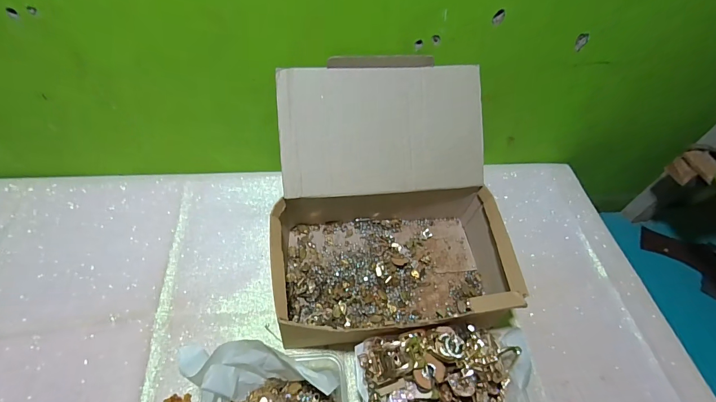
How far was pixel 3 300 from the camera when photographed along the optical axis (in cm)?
49.8

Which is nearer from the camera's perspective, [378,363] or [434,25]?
[378,363]

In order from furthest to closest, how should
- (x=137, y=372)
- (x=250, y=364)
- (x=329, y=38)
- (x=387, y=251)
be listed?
1. (x=387, y=251)
2. (x=329, y=38)
3. (x=137, y=372)
4. (x=250, y=364)

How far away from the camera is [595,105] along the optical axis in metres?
0.829

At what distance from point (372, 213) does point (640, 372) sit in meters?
0.451

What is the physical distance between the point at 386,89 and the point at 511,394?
1.470 feet

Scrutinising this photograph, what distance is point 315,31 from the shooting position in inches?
20.98

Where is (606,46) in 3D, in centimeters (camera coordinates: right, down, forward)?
(40.3, -25.1, 57.9)

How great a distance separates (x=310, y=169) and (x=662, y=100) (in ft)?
2.480

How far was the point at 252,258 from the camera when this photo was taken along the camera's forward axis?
57.8 cm

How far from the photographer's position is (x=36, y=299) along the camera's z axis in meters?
0.504

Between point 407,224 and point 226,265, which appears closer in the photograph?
point 226,265

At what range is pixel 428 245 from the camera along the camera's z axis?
24.22 inches

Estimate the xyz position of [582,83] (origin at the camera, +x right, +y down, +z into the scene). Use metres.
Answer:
(0.399, -0.209, 0.635)

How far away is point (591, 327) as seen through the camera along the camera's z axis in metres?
0.546

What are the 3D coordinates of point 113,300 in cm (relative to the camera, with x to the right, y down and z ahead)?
(-35.6, 14.6, 51.9)

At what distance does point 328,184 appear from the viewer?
53.7 centimetres

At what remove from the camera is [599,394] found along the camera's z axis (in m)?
0.495

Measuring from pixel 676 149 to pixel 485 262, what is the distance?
1.741ft

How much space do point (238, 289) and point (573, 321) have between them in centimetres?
51.8

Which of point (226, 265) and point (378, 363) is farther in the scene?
point (226, 265)

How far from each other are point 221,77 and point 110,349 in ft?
1.356

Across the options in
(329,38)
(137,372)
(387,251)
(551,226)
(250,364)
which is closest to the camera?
(250,364)
